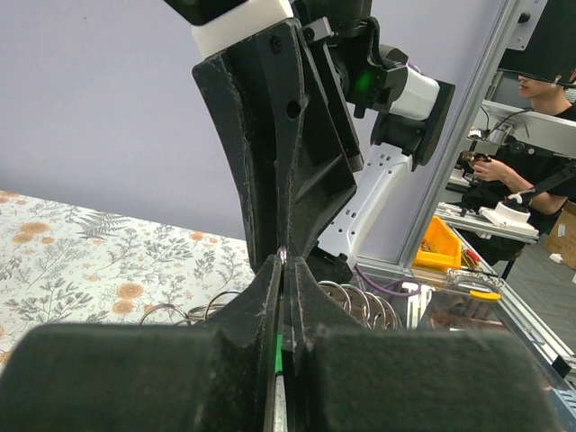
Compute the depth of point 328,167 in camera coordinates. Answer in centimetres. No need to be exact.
It's 20 centimetres away.
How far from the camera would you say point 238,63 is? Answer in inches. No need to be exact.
About 7 inches from the camera.
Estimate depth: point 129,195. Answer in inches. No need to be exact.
Estimated at 32 inches.
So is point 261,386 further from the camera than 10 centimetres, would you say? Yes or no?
no
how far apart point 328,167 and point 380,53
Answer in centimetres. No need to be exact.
It's about 17 centimetres.
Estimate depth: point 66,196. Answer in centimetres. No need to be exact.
That's 81 centimetres.
